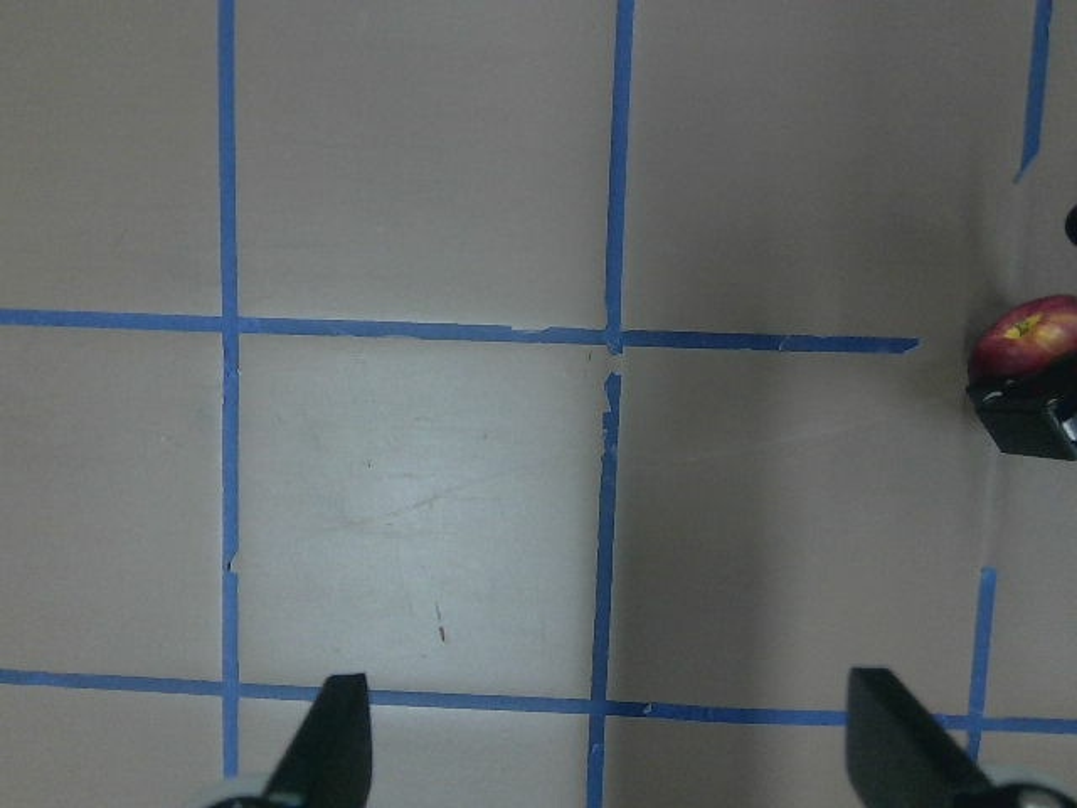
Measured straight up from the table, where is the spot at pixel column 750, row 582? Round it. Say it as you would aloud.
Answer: zero centimetres
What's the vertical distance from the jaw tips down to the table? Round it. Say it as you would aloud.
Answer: thirty-three centimetres
